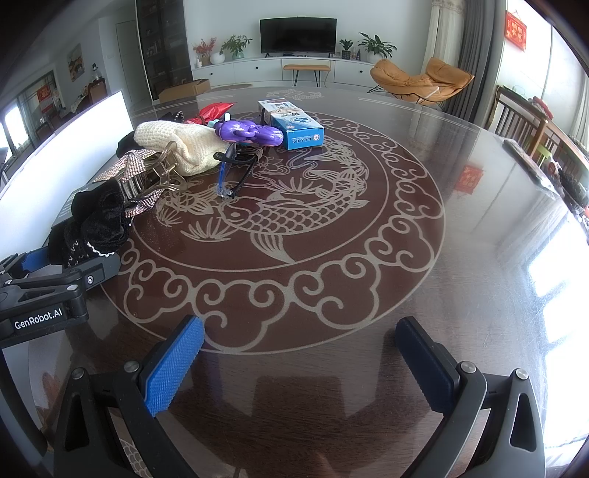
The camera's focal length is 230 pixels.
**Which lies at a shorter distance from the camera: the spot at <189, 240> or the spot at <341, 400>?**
the spot at <341, 400>

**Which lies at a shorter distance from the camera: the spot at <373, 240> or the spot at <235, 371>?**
the spot at <235, 371>

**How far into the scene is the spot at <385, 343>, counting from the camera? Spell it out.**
eleven centimetres

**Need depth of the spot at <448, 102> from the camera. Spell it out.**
one hundred sixty-five centimetres

